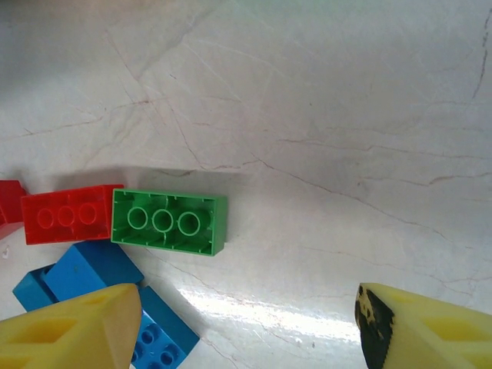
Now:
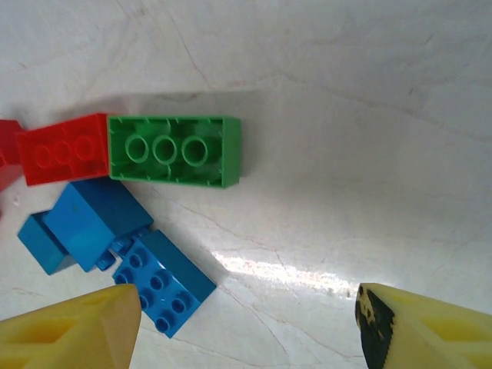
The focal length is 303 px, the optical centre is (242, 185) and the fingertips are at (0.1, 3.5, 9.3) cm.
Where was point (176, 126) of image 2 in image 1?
[173, 201]
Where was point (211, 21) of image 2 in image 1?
[205, 115]
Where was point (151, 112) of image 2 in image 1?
[149, 183]
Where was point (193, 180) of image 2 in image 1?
[186, 247]
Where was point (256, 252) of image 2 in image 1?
[236, 308]
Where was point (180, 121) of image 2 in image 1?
[177, 198]
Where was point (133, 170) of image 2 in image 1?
[130, 233]
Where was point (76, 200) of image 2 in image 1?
[77, 259]
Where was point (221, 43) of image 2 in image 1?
[213, 133]
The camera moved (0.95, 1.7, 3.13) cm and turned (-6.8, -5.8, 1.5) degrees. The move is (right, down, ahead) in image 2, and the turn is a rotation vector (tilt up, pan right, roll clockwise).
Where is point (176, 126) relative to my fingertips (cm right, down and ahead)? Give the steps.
Match in image 1: (173, 201)
Lens distortion: small
With the camera's turn undone = (173, 201) rotated by (6.8, 5.8, -1.5) degrees = (205, 166)
Parallax in y = 166 − 126 = 40 px
Pixels from centre = 166 − 185 = -19 px
Depth = (focal length × move down − pixels from centre × move ahead) ÷ parallax = (303 × 1.7 − (-19) × 3.13) ÷ 40 = (515.1 − (-59.47)) ÷ 40 = 574.57 ÷ 40 = 14.4 cm
Right of the camera = (x − centre x) × depth ÷ focal length = (176 − 242) × 14.4 ÷ 303 = -3.1 cm
Down from the camera = (y − centre y) × depth ÷ focal length = (126 − 185) × 14.4 ÷ 303 = -2.8 cm
Offset = (right, down, depth) − fingertips = (-3.1, -2.8, 14.4) − (0.1, 3.5, 9.3) = (-3.2, -6.3, 5.1) cm
Would the fingertips close on that exact spot? no
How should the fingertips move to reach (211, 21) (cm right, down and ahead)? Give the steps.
Match in image 1: (205, 115)
Lens distortion: small
With the camera's turn undone = (205, 115) rotated by (6.8, 5.8, -1.5) degrees = (233, 77)
Parallax in y = 77 − 21 = 56 px
Pixels from centre = 77 − 185 = -108 px
Depth = (focal length × move down − pixels from centre × move ahead) ÷ parallax = (303 × 1.7 − (-108) × 3.13) ÷ 56 = (515.1 − (-338.04)) ÷ 56 = 853.14 ÷ 56 = 15.2 cm
Right of the camera = (x − centre x) × depth ÷ focal length = (211 − 242) × 15.2 ÷ 303 = -1.6 cm
Down from the camera = (y − centre y) × depth ÷ focal length = (21 − 185) × 15.2 ÷ 303 = -8.2 cm
Offset = (right, down, depth) − fingertips = (-1.6, -8.2, 15.2) − (0.1, 3.5, 9.3) = (-1.7, -11.7, 5.9) cm
Would the fingertips close on that exact spot? no
